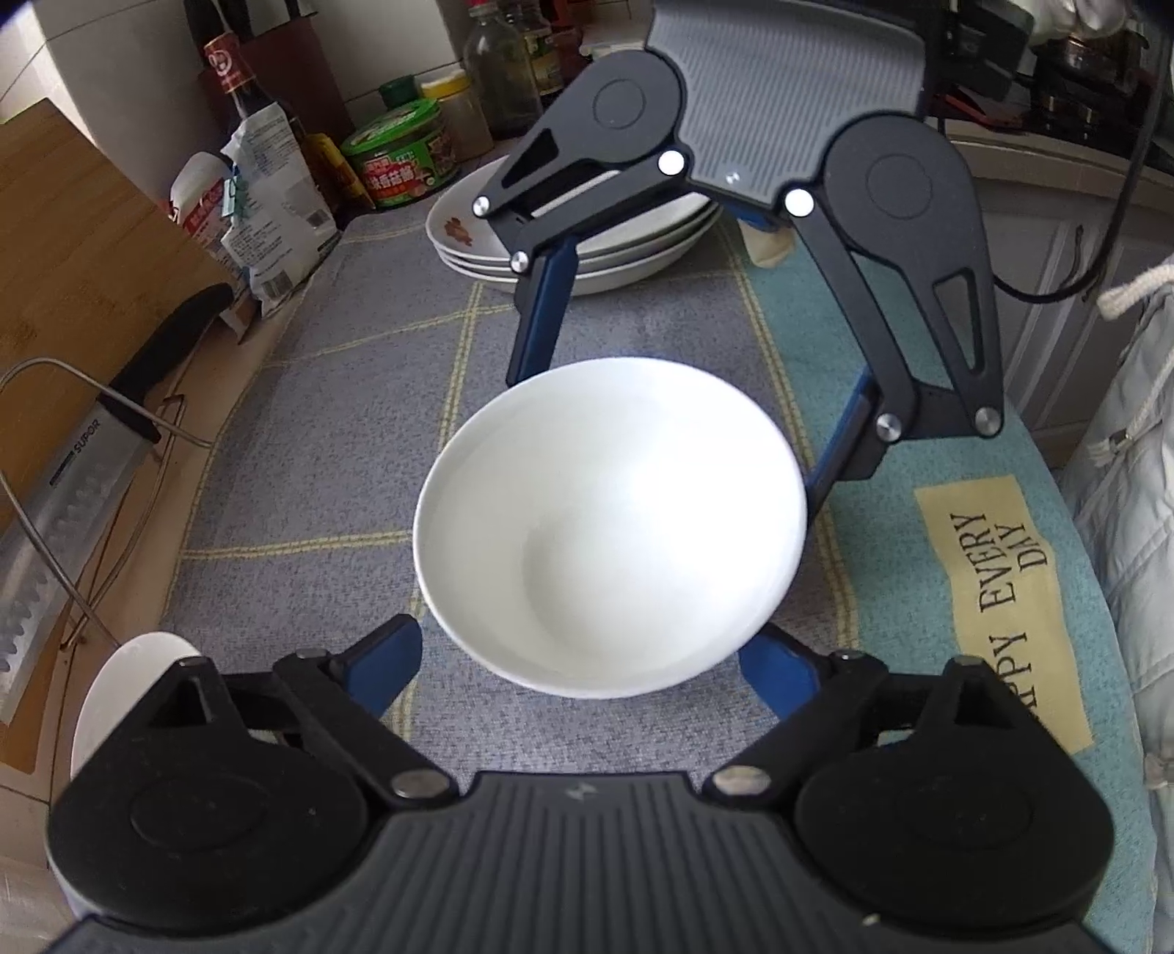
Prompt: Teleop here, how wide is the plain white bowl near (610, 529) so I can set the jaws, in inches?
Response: About 4.0 inches.

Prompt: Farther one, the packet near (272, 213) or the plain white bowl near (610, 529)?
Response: The packet.

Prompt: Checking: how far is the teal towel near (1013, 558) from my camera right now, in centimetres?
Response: About 16.3 centimetres.

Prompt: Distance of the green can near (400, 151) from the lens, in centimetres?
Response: About 40.8 centimetres.

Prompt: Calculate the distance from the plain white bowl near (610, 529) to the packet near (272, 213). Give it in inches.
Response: About 16.0 inches.

